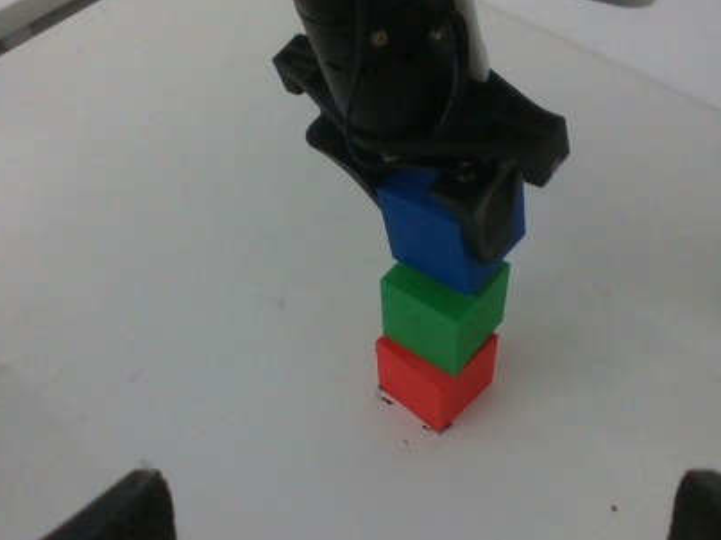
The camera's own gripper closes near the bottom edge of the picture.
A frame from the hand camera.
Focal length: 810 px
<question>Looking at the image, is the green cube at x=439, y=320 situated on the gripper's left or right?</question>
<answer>right</answer>
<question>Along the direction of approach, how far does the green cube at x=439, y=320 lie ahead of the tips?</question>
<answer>10.9 inches</answer>
